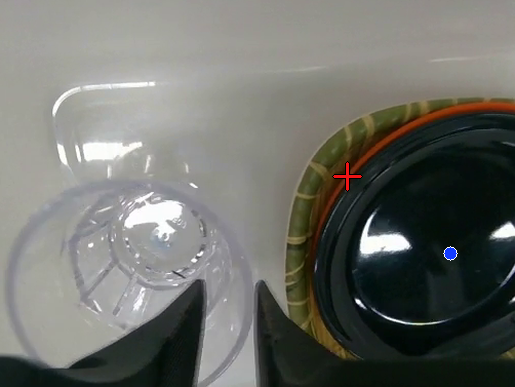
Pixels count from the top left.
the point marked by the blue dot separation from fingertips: 13.7 cm
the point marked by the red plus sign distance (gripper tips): 8.1 cm
